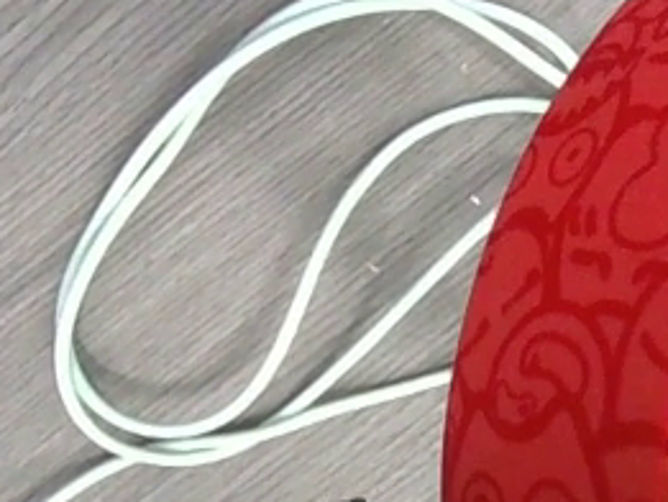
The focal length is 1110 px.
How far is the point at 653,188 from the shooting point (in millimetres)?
103

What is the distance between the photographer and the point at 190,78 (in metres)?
0.30

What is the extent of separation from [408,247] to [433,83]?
0.05 m

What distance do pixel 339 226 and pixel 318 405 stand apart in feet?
0.19

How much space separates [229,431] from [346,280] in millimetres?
58

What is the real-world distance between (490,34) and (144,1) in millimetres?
86

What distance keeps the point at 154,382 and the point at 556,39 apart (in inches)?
5.80

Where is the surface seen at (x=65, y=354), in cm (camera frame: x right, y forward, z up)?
(-7.0, 31.4, -2.9)

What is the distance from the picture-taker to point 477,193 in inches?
12.35

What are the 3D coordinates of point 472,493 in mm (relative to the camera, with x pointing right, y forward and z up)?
(15, 117, -26)

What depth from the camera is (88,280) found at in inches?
12.57

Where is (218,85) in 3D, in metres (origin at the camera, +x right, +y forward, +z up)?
(-0.027, 0.296, 0.041)

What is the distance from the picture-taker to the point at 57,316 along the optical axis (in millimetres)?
314

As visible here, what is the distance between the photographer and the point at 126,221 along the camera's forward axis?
31.5 cm

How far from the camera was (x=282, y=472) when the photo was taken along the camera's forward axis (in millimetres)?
339

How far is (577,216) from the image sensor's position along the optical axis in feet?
0.36

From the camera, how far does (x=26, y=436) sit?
0.33 metres
